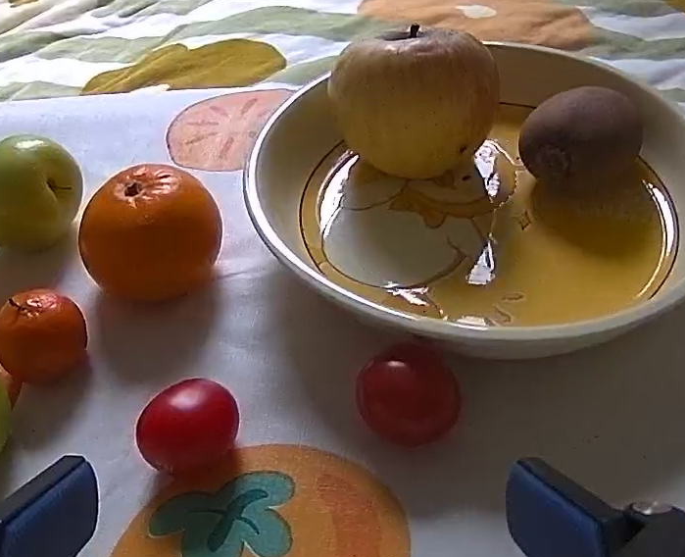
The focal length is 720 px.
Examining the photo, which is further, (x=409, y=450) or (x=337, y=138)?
(x=337, y=138)

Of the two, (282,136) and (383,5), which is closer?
(282,136)

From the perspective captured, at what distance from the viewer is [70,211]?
12.21 inches

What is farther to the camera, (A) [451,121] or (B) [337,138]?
(B) [337,138]

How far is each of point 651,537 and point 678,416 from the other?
164mm

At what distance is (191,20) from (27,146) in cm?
67.8

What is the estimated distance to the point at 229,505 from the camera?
21.9cm

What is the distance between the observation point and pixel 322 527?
8.36 inches

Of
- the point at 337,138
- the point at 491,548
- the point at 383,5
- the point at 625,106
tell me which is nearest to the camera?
the point at 491,548

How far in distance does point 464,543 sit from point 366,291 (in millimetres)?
104

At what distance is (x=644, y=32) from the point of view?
2.624ft

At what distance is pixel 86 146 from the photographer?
1.248ft

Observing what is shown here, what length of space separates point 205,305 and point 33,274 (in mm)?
88

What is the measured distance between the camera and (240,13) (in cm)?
88.3

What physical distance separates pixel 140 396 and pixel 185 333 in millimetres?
32

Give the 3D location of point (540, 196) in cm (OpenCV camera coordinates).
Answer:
(8.5, -3.5, 30.6)

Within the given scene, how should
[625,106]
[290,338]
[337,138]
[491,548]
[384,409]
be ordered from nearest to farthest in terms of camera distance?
1. [491,548]
2. [384,409]
3. [290,338]
4. [625,106]
5. [337,138]

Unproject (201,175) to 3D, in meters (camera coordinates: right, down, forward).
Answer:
(-0.068, -0.050, 0.348)

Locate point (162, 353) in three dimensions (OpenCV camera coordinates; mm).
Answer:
(-67, 28, 268)

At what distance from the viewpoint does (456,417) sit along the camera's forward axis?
22.3cm

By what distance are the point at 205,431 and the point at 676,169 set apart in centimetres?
22.5

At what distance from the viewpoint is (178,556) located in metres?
0.207

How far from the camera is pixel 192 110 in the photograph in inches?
15.56
